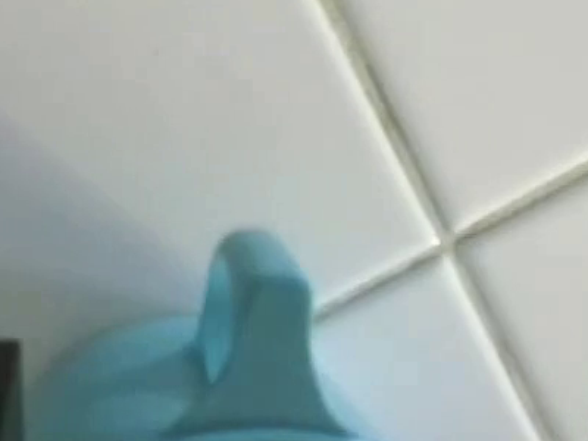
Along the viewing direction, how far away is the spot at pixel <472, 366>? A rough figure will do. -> around 24 centimeters
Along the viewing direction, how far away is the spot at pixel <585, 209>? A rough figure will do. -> around 23 centimeters
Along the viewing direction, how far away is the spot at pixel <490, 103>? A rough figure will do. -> around 21 centimeters
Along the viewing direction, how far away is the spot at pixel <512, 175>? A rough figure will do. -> around 22 centimeters
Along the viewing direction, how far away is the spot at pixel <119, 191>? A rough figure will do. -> around 20 centimeters
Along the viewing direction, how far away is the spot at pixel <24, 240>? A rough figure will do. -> around 20 centimeters
